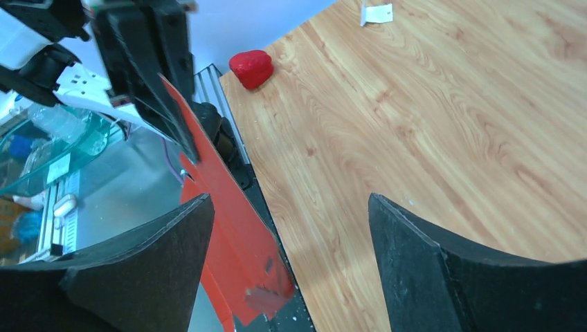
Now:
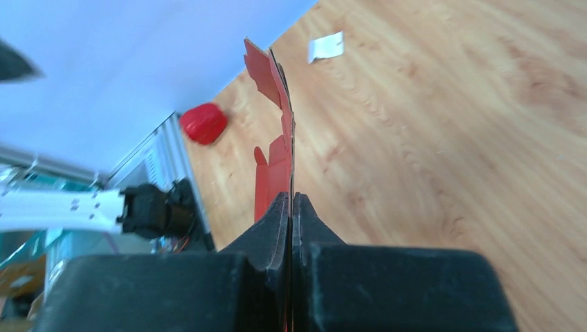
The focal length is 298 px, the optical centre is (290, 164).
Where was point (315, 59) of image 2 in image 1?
[366, 22]
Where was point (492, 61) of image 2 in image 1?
[530, 28]
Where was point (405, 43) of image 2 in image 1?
[452, 14]
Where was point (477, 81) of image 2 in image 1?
[517, 43]
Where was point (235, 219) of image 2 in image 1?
[278, 151]
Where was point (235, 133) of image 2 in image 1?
[281, 80]
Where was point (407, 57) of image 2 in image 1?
[453, 25]
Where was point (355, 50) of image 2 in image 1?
[405, 18]
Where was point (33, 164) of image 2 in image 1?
hidden
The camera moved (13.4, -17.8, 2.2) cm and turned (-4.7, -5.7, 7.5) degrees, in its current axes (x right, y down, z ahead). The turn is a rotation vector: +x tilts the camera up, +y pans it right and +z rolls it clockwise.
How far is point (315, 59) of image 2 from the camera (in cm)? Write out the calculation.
Same point in image 1: (366, 22)
Lens distortion: small
Corrected for the turn = (366, 22) rotated by (4.7, 5.7, -7.5) degrees = (380, -26)
Disparity in y = -26 - 59 = -85 px
Pixels from centre = -26 - 164 = -190 px
Depth = (focal length * move down - pixels from centre * move ahead) / disparity = (298 * (-17.8) - (-190) * 2.2) / (-85) = (-5304.4 - (-418)) / (-85) = -4886.4 / (-85) = 57.5 cm
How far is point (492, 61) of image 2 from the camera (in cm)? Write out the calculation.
Same point in image 1: (530, 28)
Lens distortion: small
Corrected for the turn = (530, 28) rotated by (4.7, 5.7, -7.5) degrees = (572, -55)
Disparity in y = -55 - 61 = -116 px
Pixels from centre = -55 - 164 = -219 px
Depth = (focal length * move down - pixels from centre * move ahead) / disparity = (298 * (-17.8) - (-219) * 2.2) / (-116) = (-5304.4 - (-481.8)) / (-116) = -4822.6 / (-116) = 41.6 cm
